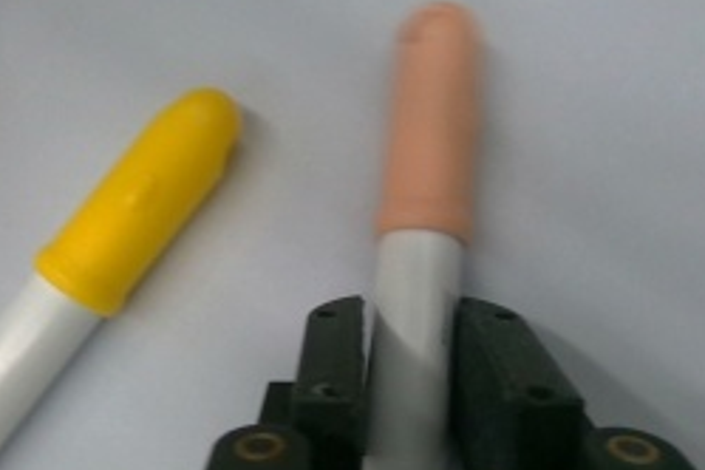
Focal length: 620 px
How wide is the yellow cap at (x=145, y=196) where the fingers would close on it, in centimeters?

1.7 centimeters.

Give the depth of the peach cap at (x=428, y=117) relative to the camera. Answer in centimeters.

11.6 centimeters.

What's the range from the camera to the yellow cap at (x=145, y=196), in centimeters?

11.2 centimeters.

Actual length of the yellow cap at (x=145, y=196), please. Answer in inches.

1.8 inches.

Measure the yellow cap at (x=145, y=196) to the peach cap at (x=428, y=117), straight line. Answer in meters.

0.054 meters.

